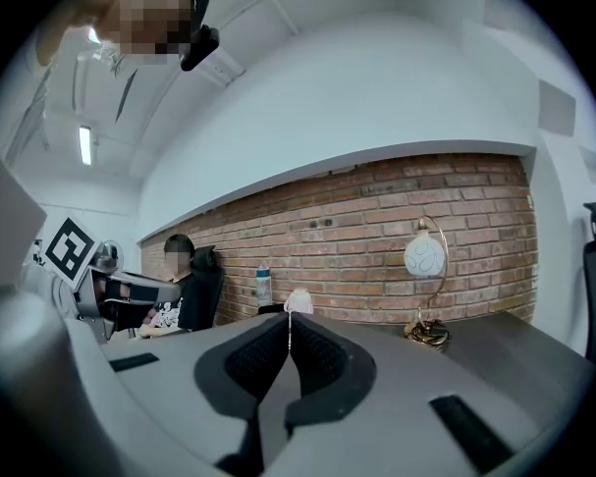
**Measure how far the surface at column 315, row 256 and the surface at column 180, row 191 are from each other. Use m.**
Going straight from the surface at column 315, row 256 to the surface at column 180, row 191 covers 1.348 metres.

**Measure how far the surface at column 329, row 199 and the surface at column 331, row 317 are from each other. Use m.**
Going straight from the surface at column 329, row 199 to the surface at column 331, row 317 covers 0.524 metres.

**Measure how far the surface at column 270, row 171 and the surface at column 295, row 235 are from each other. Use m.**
Going straight from the surface at column 270, row 171 to the surface at column 295, row 235 covers 0.320 metres.

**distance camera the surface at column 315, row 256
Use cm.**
Seen from the camera, the surface at column 315, row 256 lies at a depth of 65.7 centimetres.

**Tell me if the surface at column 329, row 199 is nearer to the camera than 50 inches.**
yes

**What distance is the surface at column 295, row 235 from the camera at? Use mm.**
The depth of the surface at column 295, row 235 is 710 millimetres.

